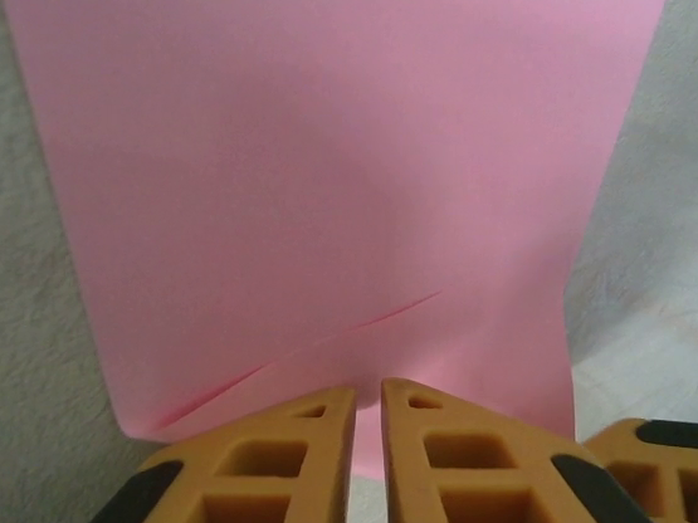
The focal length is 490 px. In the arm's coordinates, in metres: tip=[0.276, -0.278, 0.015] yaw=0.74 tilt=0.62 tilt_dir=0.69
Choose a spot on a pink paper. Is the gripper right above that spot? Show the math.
Pink paper: pixel (330, 137)
Going straight down, the gripper lands at: (352, 391)
Error right in the image ~ -0.004 m
Error up in the image ~ 0.052 m
Image right, in the arm's axes = (cos(yaw), sin(yaw)) = (cos(0.74), sin(0.74)) = (0.738, 0.674)
Image up, in the arm's axes = (-sin(yaw), cos(yaw)) = (-0.674, 0.738)
Move = error right * image right + error up * image up = -0.004 * (0.738, 0.674) + 0.052 * (-0.674, 0.738) = (-0.038, 0.036) m
Goal = tip + move = (0.276, -0.278) + (-0.038, 0.036) = (0.238, -0.242) m
Distance to move = sqrt((-0.038)**2 + 0.036**2) = 0.052 m
Lined up (within 0.02 m)? 0.052 >= 0.02, so no
